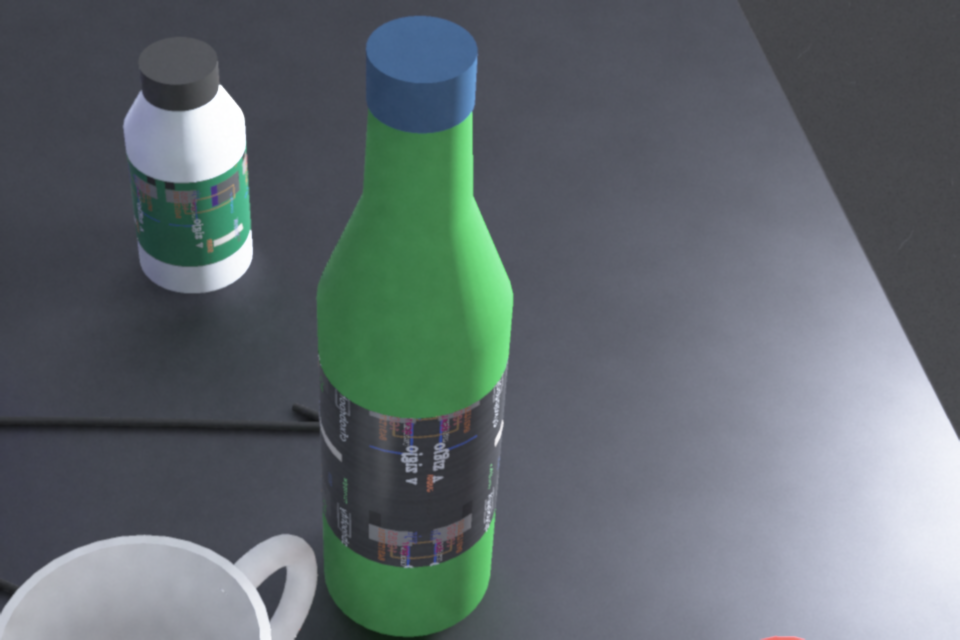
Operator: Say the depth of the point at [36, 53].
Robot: 843 millimetres
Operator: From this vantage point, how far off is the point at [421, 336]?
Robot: 517 millimetres
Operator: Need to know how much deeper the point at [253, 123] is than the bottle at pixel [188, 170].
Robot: 126 millimetres
